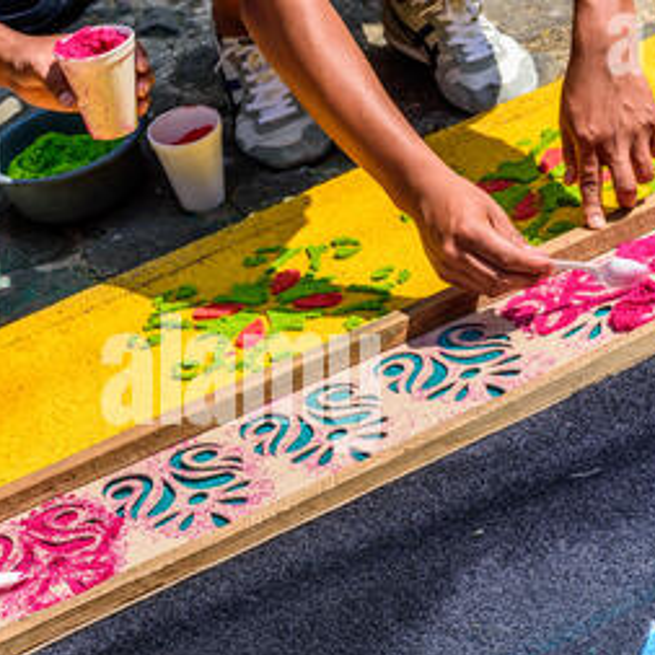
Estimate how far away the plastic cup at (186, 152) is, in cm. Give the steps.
Edges: (190, 105), (190, 212)
True size ≈ 20.4 cm
Size in pixels = 212 - 105 = 107 px
Focal length ≈ 1320 px
Distance from the camera = focal length * true size / size in pixels = 1320 * 20.4 / 107 = 251.7 cm
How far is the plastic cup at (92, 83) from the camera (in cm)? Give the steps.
Edges: (97, 25), (97, 140)
True size ≈ 18.8 cm
Size in pixels = 140 - 25 = 115 px
Distance from the camera = focal length * true size / size in pixels = 1320 * 18.8 / 115 = 215.8 cm
